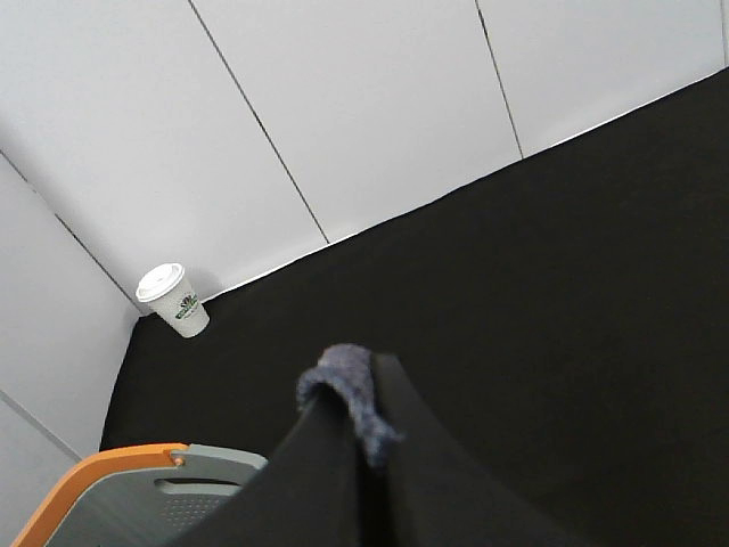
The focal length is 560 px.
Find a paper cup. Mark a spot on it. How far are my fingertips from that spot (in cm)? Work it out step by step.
Where the fingertips would meet: pixel (361, 396), depth ~ 12.1 cm
Paper cup: pixel (165, 291), depth ~ 96.6 cm
Ahead = object depth - fingertip depth = 96.6 - 12.1 = 84.5 cm
Right of the fingertips ~ -33.6 cm
Down from the fingertips ~ 4.1 cm
Distance = sqrt(ahead**2 + right**2 + down**2) = sqrt(84.5**2 + (-33.6)**2 + 4.1**2) = 91.0 cm
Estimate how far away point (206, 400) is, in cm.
86.5
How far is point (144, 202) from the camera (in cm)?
102.0
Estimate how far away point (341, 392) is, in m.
0.10
